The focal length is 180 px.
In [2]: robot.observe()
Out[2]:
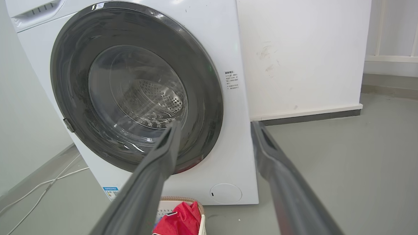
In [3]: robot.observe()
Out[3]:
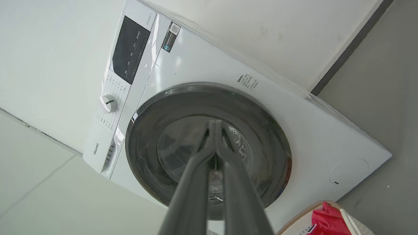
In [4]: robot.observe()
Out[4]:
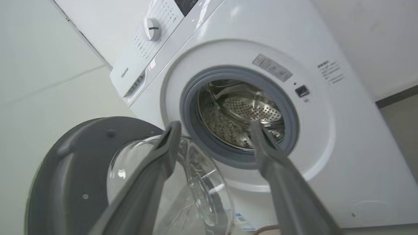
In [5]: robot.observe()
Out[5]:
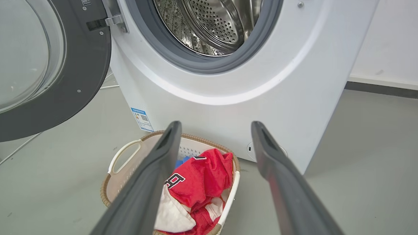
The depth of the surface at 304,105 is 36.4 centimetres.
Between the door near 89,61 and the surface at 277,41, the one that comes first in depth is the surface at 277,41.
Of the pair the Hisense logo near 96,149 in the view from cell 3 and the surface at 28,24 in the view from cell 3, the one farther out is the surface at 28,24 in the view from cell 3.
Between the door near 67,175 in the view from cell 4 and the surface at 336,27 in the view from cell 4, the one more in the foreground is the door near 67,175 in the view from cell 4.
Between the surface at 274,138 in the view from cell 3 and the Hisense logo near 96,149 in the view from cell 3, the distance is 58.2 centimetres.
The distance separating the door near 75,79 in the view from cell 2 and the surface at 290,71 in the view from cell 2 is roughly 97.1 centimetres.
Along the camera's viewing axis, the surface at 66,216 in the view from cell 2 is 81.3 centimetres out.
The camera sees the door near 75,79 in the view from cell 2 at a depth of 48.6 centimetres.
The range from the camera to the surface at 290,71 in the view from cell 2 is 97.7 centimetres.
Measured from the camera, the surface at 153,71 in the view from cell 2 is 50.6 centimetres away.
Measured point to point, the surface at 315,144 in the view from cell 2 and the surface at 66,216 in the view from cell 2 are 126.0 centimetres apart.
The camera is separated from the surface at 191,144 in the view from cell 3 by 57.2 centimetres.
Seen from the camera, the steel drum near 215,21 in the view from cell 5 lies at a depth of 71.5 centimetres.
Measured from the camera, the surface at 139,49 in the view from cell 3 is 45.4 centimetres away.
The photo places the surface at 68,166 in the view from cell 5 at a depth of 66.8 centimetres.
